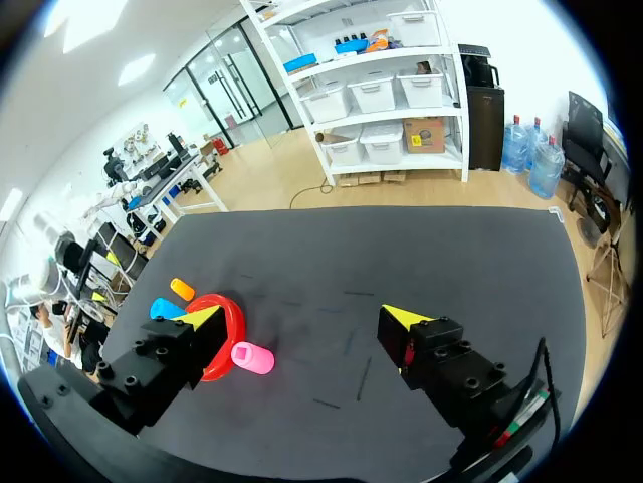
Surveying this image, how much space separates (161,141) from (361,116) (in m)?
4.69

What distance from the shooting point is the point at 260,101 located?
329.9cm

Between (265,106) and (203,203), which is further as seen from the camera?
(265,106)

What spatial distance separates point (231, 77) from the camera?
9.886ft

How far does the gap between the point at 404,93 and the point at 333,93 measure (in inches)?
19.44

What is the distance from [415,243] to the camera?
0.31 metres

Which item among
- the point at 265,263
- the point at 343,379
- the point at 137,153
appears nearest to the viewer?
the point at 343,379

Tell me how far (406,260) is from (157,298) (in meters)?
0.64

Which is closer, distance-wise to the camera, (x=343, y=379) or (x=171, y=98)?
(x=343, y=379)

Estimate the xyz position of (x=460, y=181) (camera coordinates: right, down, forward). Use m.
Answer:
(1.150, -0.407, 1.281)

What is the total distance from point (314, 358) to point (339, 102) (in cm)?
136.5

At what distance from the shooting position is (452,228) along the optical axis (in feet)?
0.96

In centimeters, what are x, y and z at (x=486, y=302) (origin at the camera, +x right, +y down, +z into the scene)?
(23.5, 8.9, 19.7)

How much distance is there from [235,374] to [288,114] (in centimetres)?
369.6

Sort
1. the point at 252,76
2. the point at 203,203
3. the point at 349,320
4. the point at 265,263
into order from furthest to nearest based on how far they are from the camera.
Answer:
the point at 252,76
the point at 203,203
the point at 265,263
the point at 349,320

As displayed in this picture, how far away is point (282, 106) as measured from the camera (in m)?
3.06

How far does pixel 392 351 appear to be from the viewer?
8.6 cm

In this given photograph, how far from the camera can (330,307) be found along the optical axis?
0.30m

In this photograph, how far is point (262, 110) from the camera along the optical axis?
340.7cm

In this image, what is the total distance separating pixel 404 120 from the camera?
1.20 metres

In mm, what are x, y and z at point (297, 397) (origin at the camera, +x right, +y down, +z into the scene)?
(-15, 211, 216)

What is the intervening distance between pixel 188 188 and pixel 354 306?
4.02 m

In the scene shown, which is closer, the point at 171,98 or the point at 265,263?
the point at 265,263
